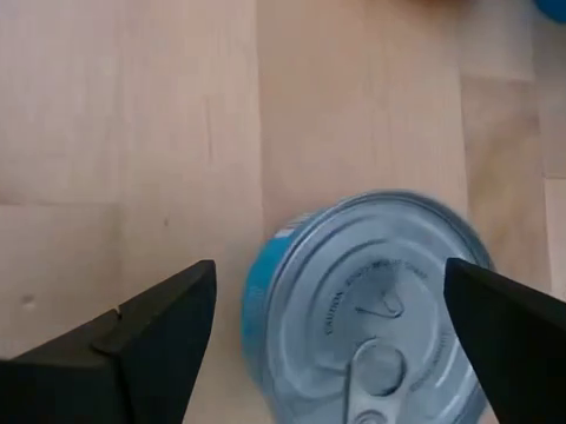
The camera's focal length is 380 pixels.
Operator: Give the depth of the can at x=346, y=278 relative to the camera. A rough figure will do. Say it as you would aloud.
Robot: One hundred ten millimetres.
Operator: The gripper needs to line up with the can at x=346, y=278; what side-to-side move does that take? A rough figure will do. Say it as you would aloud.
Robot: Right by three millimetres.
